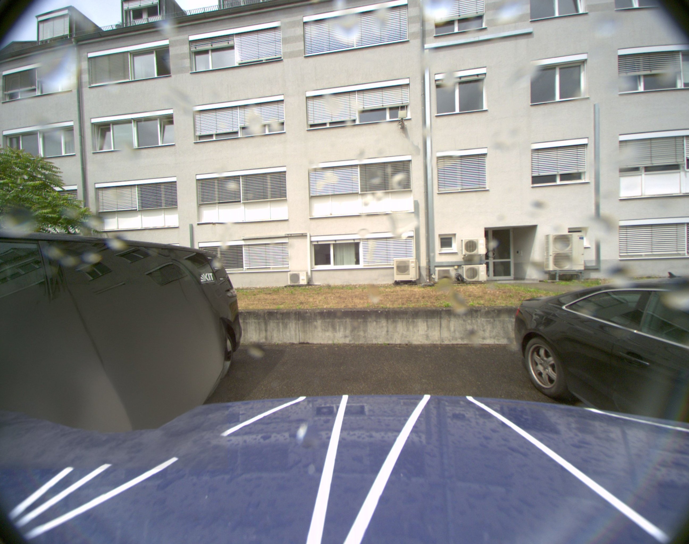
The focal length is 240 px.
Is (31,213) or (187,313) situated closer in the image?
(187,313)

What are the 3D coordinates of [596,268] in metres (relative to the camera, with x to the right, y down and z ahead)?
(9.19, -0.24, 8.86)

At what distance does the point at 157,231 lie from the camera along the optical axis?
11.2 meters

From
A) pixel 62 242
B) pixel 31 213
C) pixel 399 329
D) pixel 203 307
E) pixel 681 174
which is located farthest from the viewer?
pixel 62 242

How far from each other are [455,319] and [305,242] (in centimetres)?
732

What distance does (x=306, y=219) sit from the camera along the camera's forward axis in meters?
10.2

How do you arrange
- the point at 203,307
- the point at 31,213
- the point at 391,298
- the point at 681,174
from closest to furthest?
the point at 203,307 → the point at 391,298 → the point at 31,213 → the point at 681,174

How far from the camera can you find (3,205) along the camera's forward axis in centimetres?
769

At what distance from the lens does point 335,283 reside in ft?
33.3

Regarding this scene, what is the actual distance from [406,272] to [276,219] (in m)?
5.96

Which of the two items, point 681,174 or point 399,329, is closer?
point 399,329

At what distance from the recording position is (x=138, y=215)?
37.5 ft

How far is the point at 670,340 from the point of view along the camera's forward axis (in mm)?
1680

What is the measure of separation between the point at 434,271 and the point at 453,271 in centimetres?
72

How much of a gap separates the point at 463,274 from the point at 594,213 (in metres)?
5.08

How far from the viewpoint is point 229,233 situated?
35.1ft

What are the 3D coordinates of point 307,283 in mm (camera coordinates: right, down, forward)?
(-1591, 341, 10064)

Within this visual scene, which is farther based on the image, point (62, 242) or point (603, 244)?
point (62, 242)

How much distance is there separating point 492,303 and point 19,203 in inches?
596

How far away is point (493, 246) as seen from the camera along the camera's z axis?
35.7 ft

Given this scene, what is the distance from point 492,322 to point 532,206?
7.34m

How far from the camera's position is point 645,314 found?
75.0 inches

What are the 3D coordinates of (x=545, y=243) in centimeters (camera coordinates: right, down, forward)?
(745, -118, 905)
